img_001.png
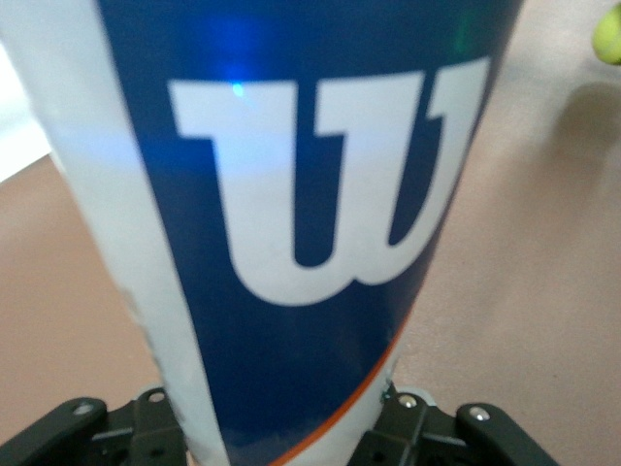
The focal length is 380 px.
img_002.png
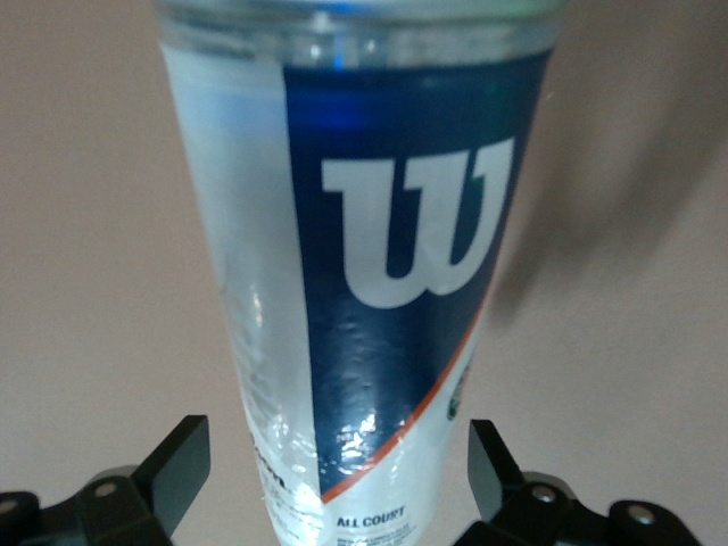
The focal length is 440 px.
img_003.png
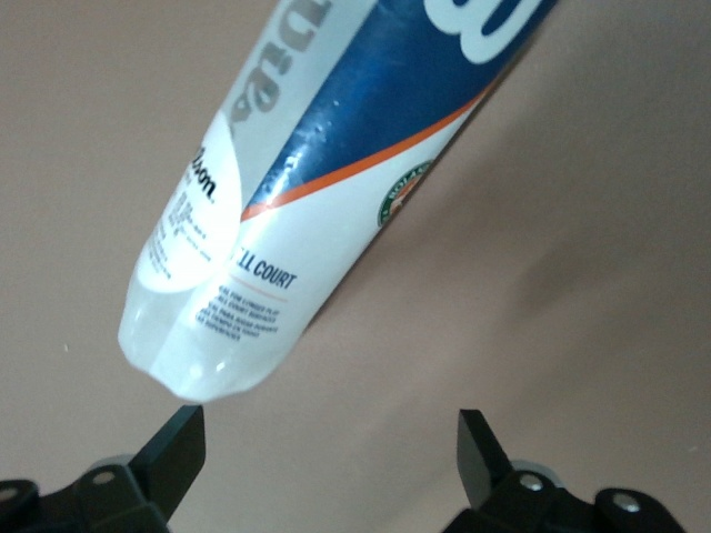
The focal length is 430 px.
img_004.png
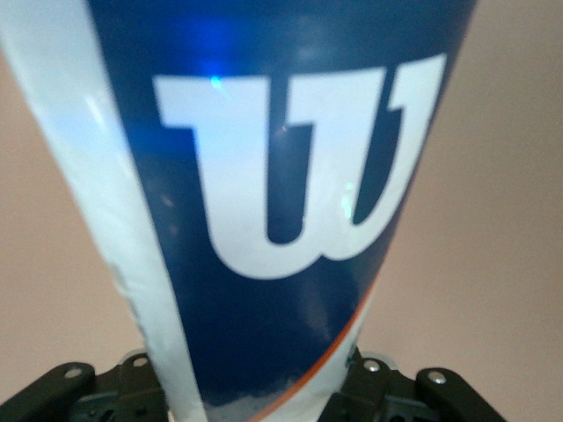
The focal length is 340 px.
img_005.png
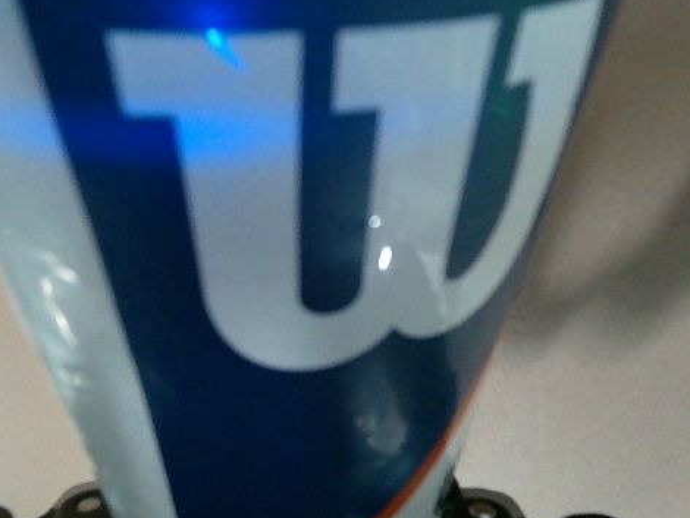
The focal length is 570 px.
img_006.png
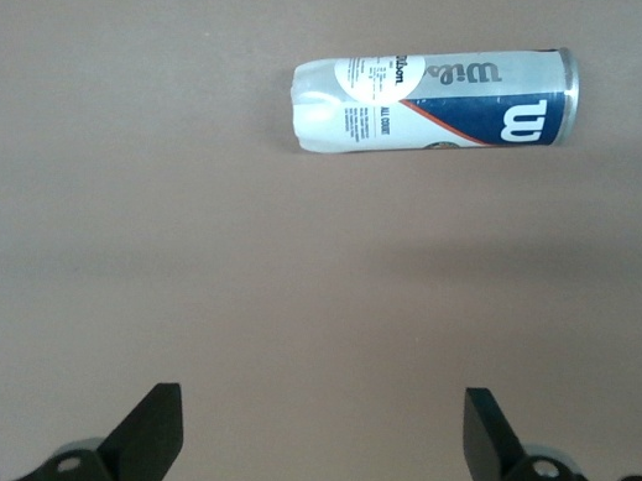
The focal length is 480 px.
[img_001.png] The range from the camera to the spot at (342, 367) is 0.077 m.
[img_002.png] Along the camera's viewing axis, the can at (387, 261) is 0.085 m out.
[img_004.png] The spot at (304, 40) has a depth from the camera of 0.067 m.
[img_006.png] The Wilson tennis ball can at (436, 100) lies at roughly 0.351 m from the camera.
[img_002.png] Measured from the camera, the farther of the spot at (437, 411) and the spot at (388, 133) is the spot at (437, 411).
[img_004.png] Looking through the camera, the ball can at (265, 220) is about 0.077 m away.
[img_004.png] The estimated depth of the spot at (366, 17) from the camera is 0.070 m.
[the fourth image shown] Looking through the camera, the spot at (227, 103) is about 0.067 m away.
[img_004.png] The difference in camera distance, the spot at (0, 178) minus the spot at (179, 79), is 0.248 m.
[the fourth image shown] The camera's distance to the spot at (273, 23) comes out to 0.065 m.
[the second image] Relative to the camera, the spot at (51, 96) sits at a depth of 0.149 m.
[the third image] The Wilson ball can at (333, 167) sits 0.134 m from the camera.
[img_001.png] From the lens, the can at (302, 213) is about 0.054 m away.
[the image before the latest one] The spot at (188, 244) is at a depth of 0.066 m.
